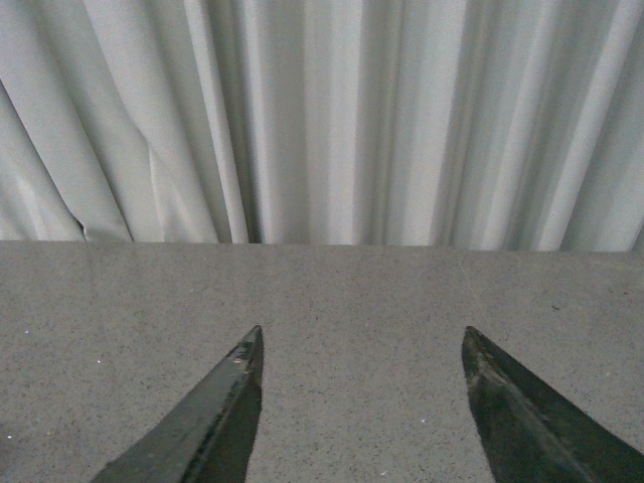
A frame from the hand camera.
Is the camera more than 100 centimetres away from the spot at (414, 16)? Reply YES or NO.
NO
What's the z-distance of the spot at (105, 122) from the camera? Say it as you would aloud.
sixty-one centimetres
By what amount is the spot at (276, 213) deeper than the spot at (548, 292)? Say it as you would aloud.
ten centimetres
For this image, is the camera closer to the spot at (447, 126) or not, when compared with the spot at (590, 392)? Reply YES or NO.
NO
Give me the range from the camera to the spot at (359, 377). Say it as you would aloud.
forty-four centimetres
